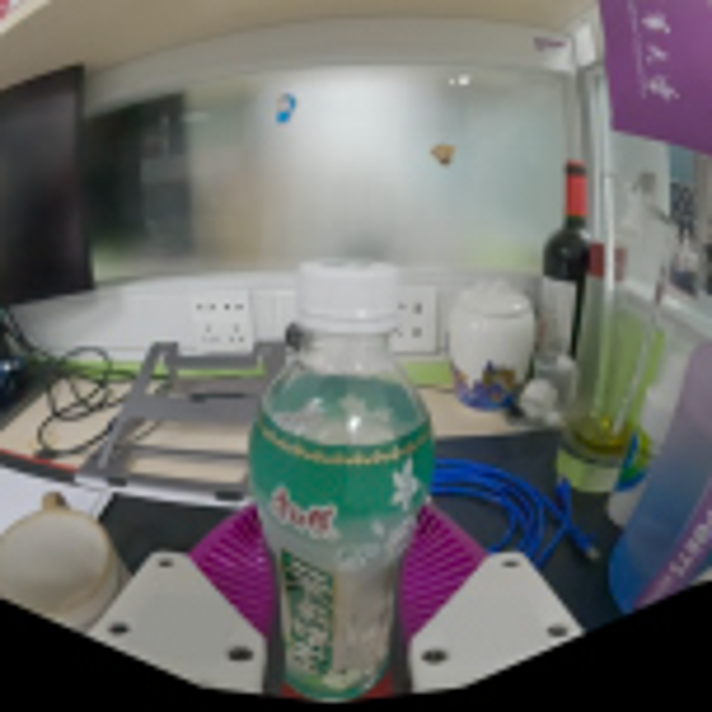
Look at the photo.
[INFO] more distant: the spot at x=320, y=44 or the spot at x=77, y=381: the spot at x=77, y=381
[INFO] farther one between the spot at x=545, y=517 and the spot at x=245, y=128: the spot at x=245, y=128
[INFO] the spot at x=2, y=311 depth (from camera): 47.5 cm
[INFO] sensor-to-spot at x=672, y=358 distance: 23.5 cm
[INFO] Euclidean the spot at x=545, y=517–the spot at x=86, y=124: 72.7 cm
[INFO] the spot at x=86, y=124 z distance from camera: 42.2 cm
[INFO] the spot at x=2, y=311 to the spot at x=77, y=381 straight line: 18.7 cm
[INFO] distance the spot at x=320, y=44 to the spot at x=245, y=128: 14.3 cm
